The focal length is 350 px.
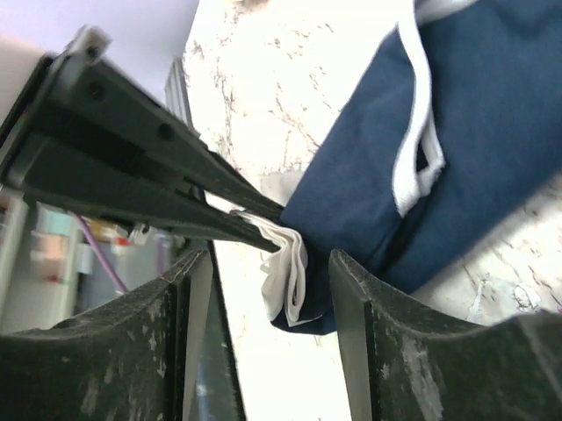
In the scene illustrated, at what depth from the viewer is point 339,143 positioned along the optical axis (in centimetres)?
16.5

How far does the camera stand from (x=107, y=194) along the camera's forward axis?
0.148 meters

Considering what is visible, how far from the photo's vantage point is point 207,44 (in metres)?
0.463

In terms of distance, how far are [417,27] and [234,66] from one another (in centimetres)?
25.7

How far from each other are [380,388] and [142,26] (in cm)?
67.3

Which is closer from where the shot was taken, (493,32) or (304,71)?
(493,32)

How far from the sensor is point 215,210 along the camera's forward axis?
168 mm

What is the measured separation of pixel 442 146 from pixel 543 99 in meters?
0.032

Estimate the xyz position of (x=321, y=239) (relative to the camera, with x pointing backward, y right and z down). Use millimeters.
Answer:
(-160, 18, 12)

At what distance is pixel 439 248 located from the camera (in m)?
0.125

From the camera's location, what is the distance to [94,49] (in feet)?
0.488

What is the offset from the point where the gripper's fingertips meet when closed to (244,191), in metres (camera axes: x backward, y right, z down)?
(-0.021, -0.013, -0.030)

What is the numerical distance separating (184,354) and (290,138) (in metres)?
0.173

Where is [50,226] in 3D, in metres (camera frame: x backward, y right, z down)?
(-2.356, -1.614, 0.095)

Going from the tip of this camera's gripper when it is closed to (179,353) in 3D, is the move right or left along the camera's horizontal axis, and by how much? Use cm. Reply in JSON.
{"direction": "left", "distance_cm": 2.5}

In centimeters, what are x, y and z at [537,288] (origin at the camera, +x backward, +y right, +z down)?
(-10.5, 7.9, 2.4)

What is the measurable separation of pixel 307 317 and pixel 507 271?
8.2cm

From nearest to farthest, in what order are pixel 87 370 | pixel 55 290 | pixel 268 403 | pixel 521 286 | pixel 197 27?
1. pixel 87 370
2. pixel 521 286
3. pixel 268 403
4. pixel 197 27
5. pixel 55 290

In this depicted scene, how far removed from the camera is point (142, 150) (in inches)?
6.08

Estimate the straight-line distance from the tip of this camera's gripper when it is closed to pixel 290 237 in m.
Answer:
0.019

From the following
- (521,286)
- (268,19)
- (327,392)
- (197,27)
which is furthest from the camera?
(197,27)

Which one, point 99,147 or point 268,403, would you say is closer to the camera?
point 99,147

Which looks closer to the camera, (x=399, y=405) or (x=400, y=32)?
(x=399, y=405)

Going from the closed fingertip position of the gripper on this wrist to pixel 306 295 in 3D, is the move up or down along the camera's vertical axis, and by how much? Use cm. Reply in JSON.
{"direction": "down", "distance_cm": 1.8}

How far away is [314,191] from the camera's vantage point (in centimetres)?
16.9

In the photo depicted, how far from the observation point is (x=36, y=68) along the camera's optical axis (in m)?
0.138

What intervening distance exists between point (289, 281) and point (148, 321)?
3.16 inches
